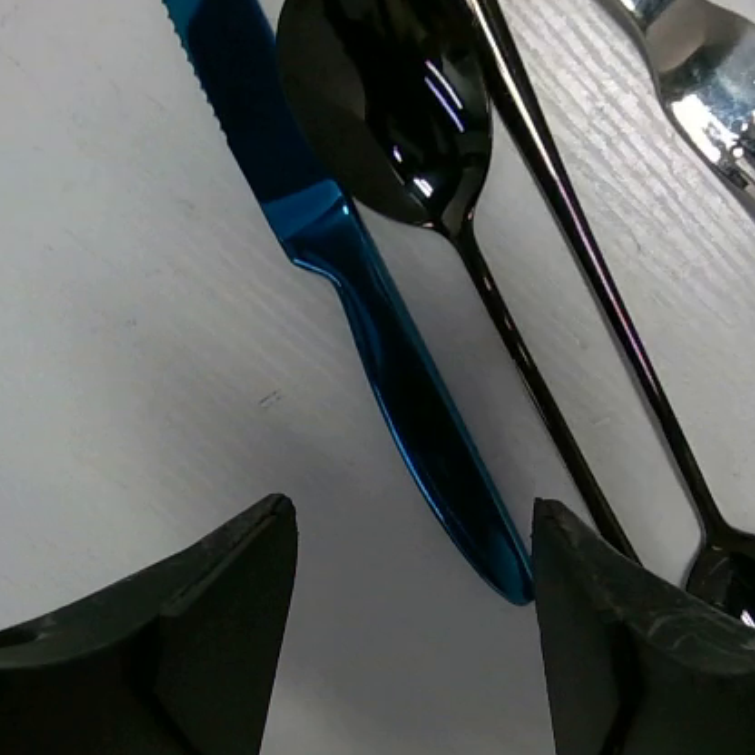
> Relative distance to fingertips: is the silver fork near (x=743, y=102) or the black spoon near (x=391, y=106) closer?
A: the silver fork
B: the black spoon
B
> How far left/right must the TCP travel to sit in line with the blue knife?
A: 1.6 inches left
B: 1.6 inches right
A
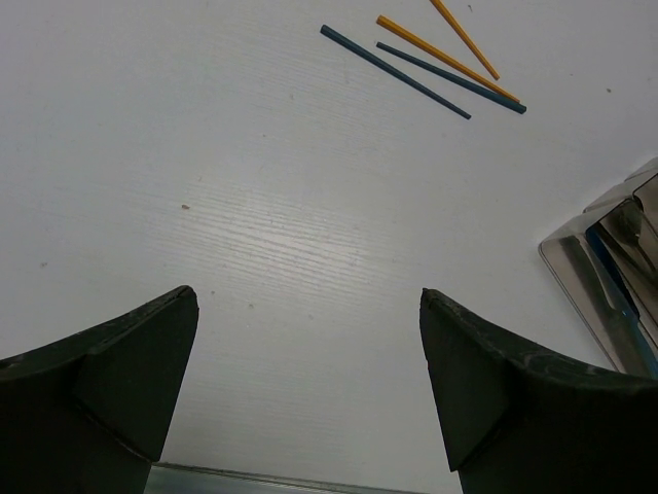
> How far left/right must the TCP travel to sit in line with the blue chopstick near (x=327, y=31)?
0.4 inches right.
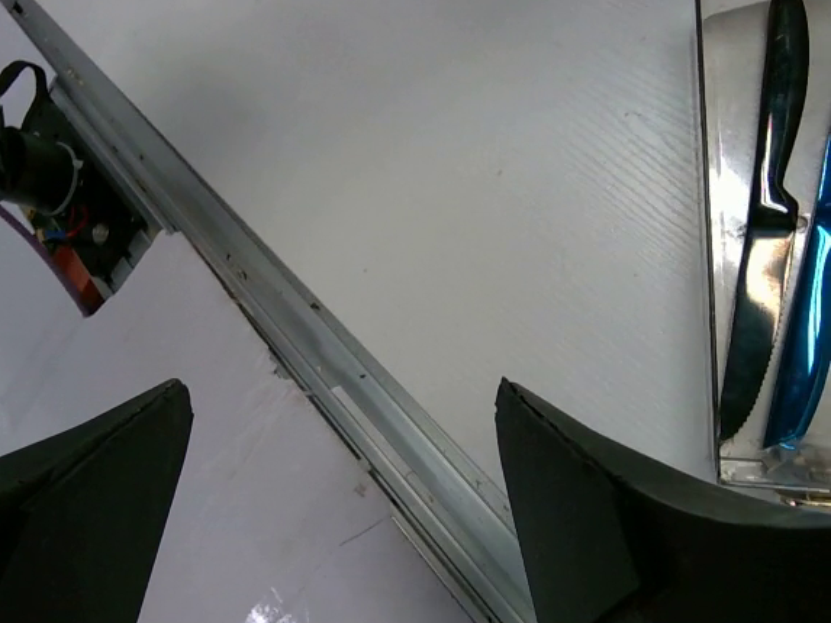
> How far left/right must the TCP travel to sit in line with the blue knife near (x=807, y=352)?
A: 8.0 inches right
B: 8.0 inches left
A
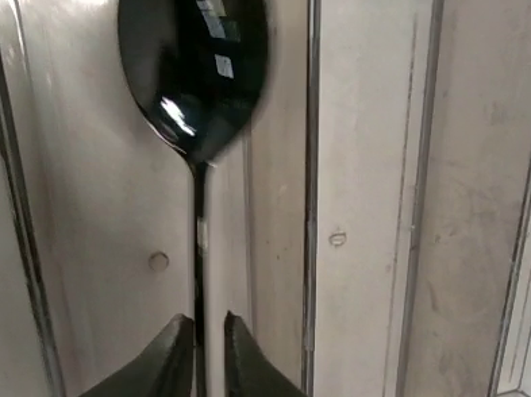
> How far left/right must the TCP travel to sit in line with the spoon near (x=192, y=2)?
0.2 inches left.
